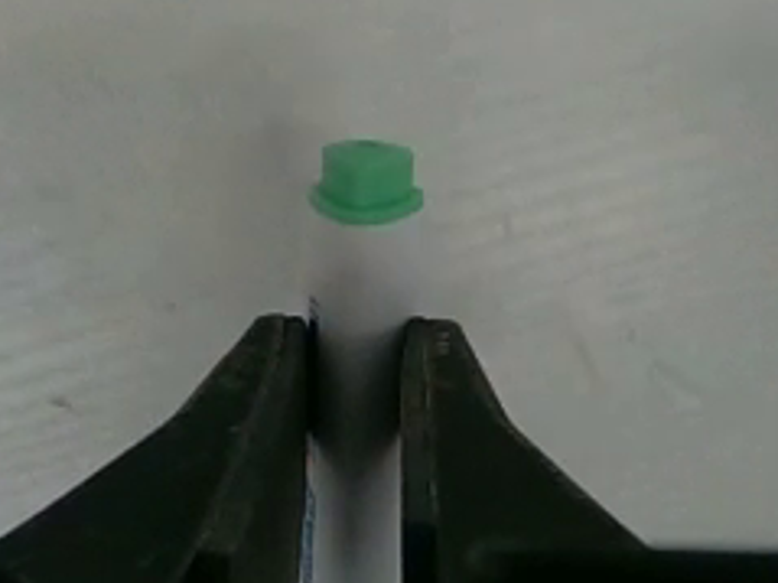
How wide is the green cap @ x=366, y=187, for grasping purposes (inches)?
0.4in
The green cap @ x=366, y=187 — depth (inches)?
5.6in
